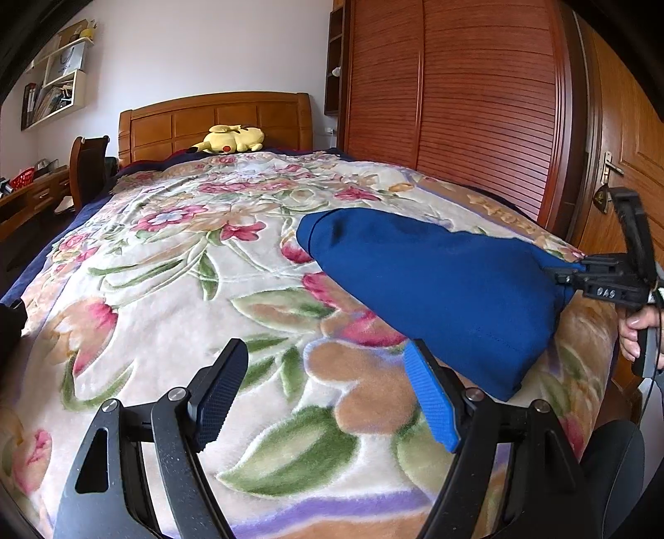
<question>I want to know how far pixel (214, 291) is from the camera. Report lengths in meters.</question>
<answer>0.304 meters, roughly.</answer>
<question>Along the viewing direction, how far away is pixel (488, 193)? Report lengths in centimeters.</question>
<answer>Around 74.9 centimeters.</answer>
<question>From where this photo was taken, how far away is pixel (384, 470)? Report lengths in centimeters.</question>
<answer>Estimated at 13.3 centimeters.</answer>
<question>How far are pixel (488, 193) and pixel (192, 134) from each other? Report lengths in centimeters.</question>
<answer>About 173.8 centimeters apart.</answer>
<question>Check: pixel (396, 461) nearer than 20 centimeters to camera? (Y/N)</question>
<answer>Y</answer>
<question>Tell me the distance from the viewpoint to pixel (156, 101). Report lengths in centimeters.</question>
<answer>About 117.9 centimeters from the camera.</answer>
